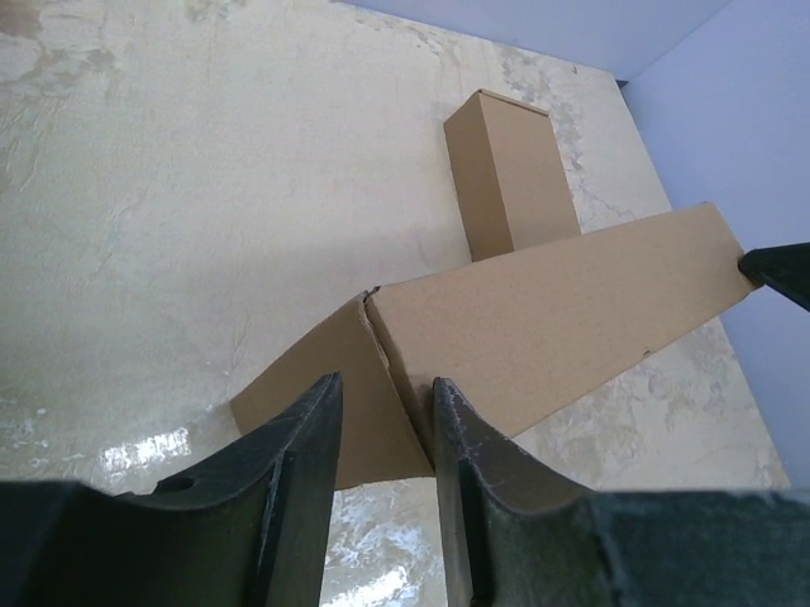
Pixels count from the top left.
Where's the box at (513,192) relative to the claw, left or right?
right
How far should I advance the hand so its fingertips are level with the box at (513,192)? Use inches.
10.6 in
